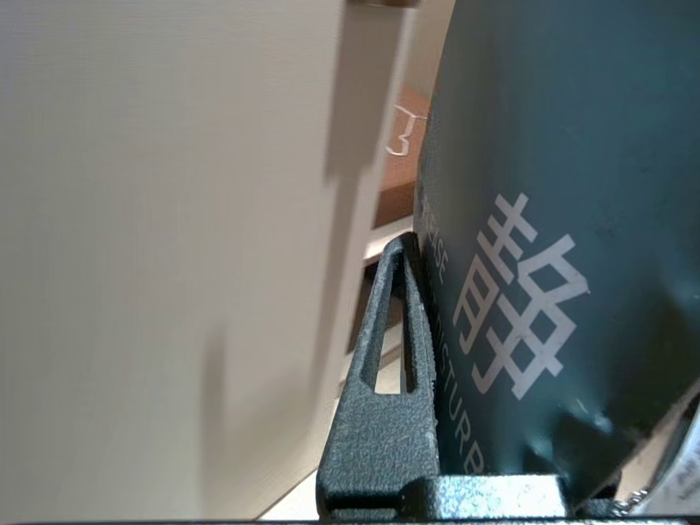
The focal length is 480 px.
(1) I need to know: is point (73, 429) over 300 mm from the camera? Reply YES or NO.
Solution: YES
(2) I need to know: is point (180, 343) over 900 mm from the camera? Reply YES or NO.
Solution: NO
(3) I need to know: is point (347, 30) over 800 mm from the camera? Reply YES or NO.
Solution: NO
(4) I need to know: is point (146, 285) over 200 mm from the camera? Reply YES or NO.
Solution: YES
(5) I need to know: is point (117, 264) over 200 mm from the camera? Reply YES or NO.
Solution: YES
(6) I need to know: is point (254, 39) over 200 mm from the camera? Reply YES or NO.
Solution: YES
